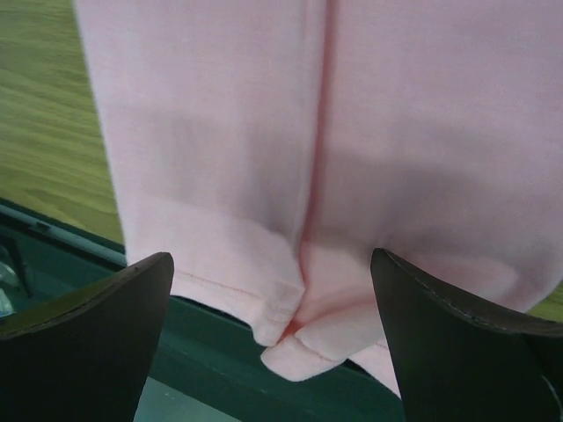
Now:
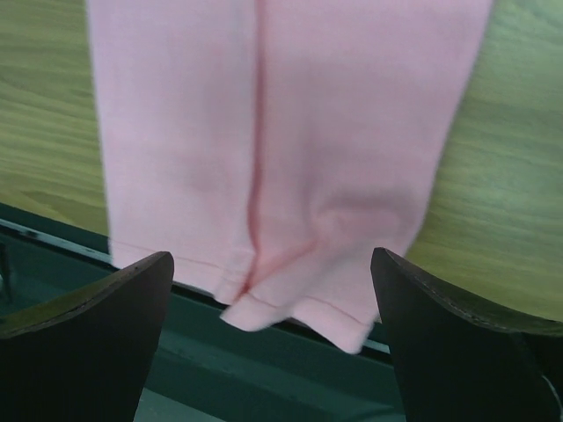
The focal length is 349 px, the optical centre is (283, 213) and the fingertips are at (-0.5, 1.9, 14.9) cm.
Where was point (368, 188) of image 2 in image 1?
[477, 232]
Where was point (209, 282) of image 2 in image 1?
[246, 313]
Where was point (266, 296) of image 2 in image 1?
[317, 345]
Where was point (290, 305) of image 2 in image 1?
[348, 356]
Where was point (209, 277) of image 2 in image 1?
[246, 307]
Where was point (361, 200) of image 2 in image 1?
[464, 244]
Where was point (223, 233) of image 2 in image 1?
[263, 259]
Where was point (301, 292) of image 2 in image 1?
[363, 345]
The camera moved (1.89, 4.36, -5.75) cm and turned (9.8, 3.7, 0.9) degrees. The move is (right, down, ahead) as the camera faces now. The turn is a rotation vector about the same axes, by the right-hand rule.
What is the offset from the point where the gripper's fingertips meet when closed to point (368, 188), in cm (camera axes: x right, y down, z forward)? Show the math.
In image 1: (477, 232)
Lens distortion: small
Without the rotation = (477, 232) rotated by (-9.8, -3.7, -0.9) degrees = (453, 288)
Disparity in y = 288 - 188 = 100 px
Pixels from centre = 288 - 213 = 75 px
Depth = (focal length × move down - pixels from centre × move ahead) / disparity = (349 × 4.36 - 75 × (-5.75)) / 100 = (1521.64 - (-431.25)) / 100 = 1952.89 / 100 = 19.5 cm
Right of the camera = (x - centre x) × depth / focal length = (368 - 283) × 19.5 / 349 = 4.7 cm
Down from the camera = (y - centre y) × depth / focal length = (188 - 213) × 19.5 / 349 = -1.4 cm
From the fingertips = (right, down, depth) - fingertips = (4.7, -1.4, 19.5) - (-0.5, 1.9, 14.9) = (5.2, -3.3, 4.6) cm
Would the fingertips close on that exact spot? no
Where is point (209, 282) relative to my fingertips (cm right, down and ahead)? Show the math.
In image 1: (246, 313)
Lens distortion: small
Without the rotation = (246, 313) rotated by (-9.8, -3.7, -0.9) degrees = (222, 384)
Disparity in y = 384 - 282 = 102 px
Pixels from centre = 384 - 213 = 171 px
Depth = (focal length × move down - pixels from centre × move ahead) / disparity = (349 × 4.36 - 171 × (-5.75)) / 102 = (1521.64 - (-983.25)) / 102 = 2504.89 / 102 = 24.6 cm
Right of the camera = (x - centre x) × depth / focal length = (209 - 283) × 24.6 / 349 = -5.2 cm
Down from the camera = (y - centre y) × depth / focal length = (282 - 213) × 24.6 / 349 = 4.9 cm
From the fingertips = (right, down, depth) - fingertips = (-5.2, 4.9, 24.6) - (-0.5, 1.9, 14.9) = (-4.7, 3.0, 9.7) cm
Would the fingertips close on that exact spot? no
